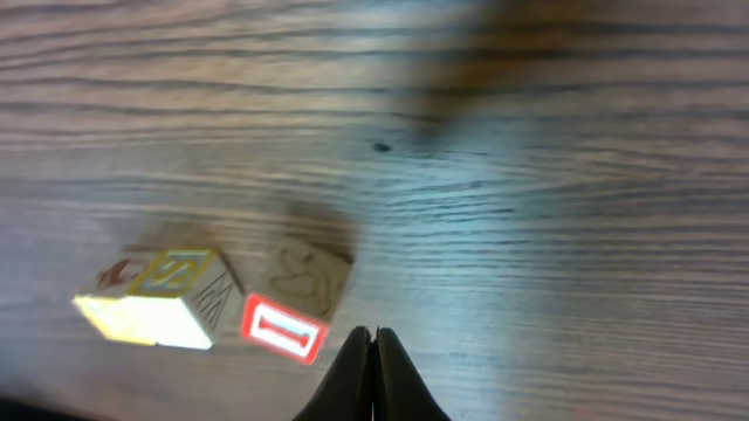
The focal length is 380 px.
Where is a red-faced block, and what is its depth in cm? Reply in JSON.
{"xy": [284, 330], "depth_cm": 13.1}
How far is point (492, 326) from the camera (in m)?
0.15
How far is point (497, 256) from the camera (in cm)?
12.9
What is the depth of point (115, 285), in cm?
15.9
